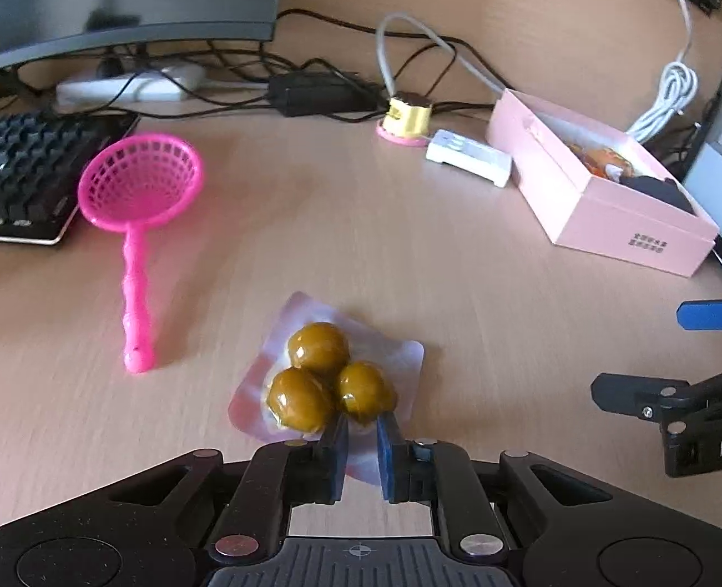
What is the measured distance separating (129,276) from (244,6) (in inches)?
9.59

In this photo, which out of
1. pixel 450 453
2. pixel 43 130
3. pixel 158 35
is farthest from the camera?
pixel 158 35

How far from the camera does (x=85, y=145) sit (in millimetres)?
232

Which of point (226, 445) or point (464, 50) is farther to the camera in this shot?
point (464, 50)

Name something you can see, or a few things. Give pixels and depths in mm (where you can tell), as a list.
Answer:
- pink toy strainer (137, 202): 250 mm
- monitor (79, 8)

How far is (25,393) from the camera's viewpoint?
150 mm

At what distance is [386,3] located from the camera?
0.388 metres

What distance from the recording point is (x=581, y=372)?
224mm

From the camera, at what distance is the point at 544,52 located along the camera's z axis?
419 mm

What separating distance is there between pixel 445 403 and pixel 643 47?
1.799ft

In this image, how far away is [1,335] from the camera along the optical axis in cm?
16.6

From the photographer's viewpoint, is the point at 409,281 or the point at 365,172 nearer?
the point at 409,281

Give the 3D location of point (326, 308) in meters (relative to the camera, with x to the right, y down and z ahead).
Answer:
(-0.019, 0.008, 0.223)

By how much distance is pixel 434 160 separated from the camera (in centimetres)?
37.0

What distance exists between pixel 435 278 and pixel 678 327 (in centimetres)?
22.9

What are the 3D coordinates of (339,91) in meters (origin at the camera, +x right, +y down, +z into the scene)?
(-0.022, -0.211, 0.397)

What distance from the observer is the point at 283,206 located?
0.280m

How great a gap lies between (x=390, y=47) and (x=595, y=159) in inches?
10.54
